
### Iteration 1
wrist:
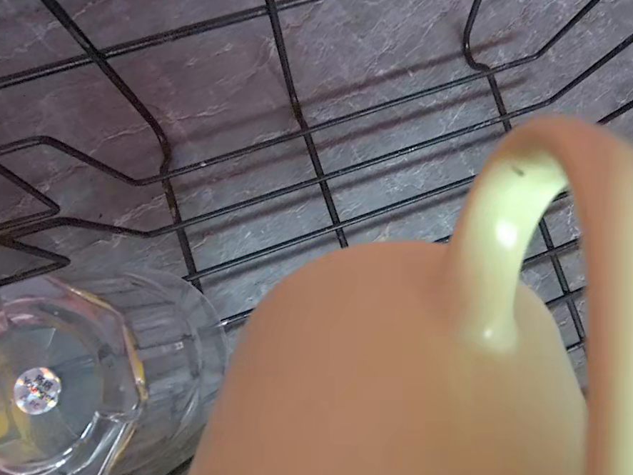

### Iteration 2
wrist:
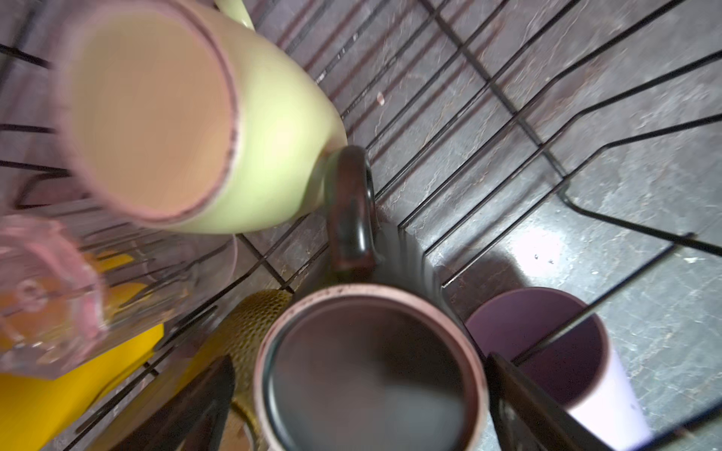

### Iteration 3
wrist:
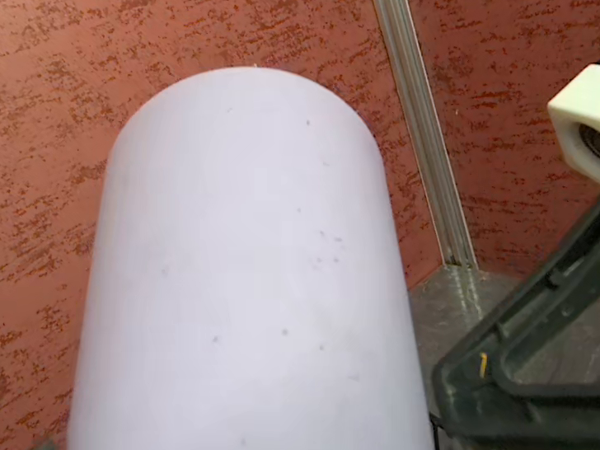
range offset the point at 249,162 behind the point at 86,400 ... 2.1 cm
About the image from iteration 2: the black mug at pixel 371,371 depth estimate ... 8.5 cm
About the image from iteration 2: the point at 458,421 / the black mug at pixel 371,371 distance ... 3.3 cm
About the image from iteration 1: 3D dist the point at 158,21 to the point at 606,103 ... 27.4 cm
